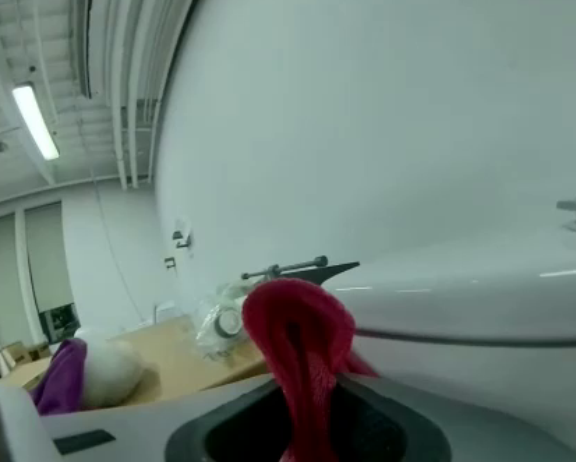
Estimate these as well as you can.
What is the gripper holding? It is holding a red cloth.
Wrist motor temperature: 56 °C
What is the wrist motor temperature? 56 °C
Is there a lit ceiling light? Yes, there is.
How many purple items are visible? There is one purple item.
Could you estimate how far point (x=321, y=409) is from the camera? about 2.8 in
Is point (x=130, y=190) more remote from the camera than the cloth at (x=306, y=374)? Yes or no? yes
